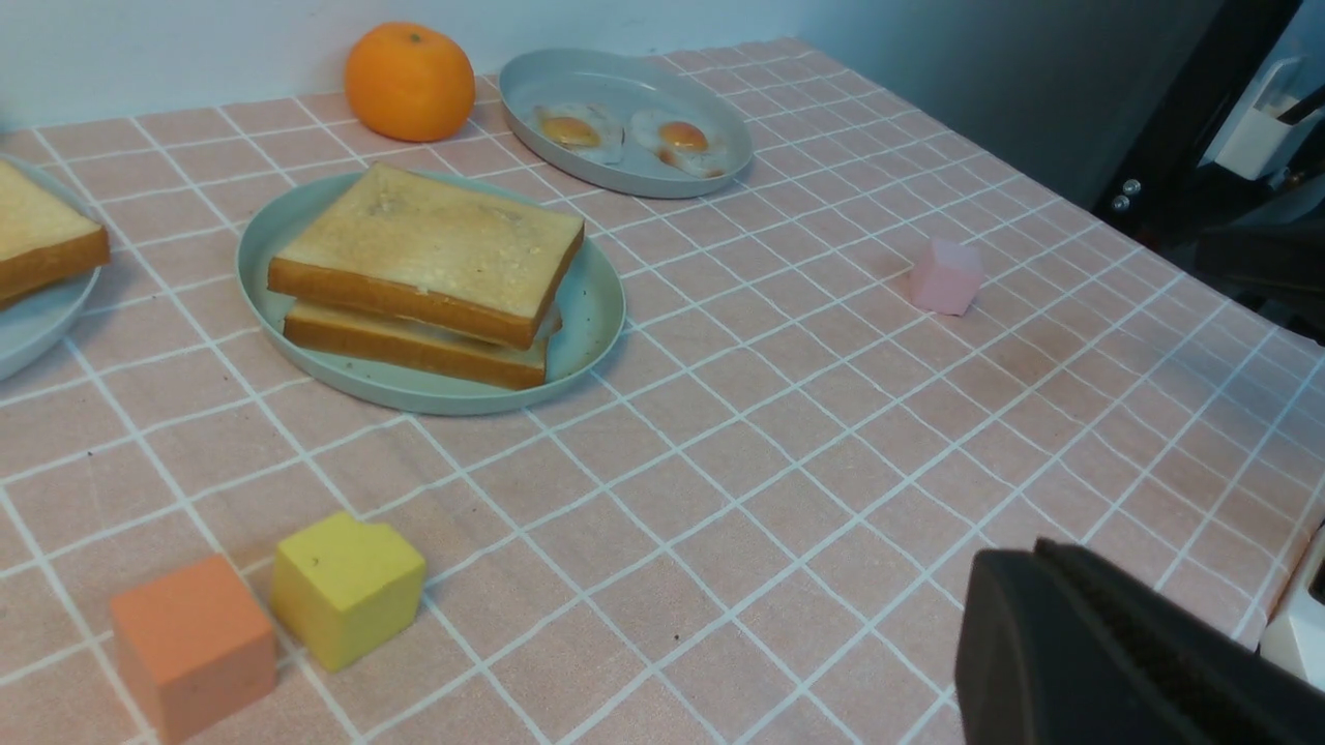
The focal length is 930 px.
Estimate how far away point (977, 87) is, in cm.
130.6
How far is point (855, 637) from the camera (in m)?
0.392
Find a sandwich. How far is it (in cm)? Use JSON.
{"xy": [53, 241], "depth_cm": 38.5}
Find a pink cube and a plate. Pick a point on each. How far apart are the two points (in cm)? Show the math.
Pink cube: at (945, 275), depth ≈ 59.4 cm
Plate: at (554, 76), depth ≈ 69.8 cm
Offset across the image ≈ 30.6 cm
Depth offset = 69.8 − 59.4 = 10.4 cm
Distance = √(offset across the image² + depth offset²) = √(30.6² + 10.4²) = 32.3 cm
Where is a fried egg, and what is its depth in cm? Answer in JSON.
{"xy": [577, 125], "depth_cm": 65.4}
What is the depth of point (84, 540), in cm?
32.9
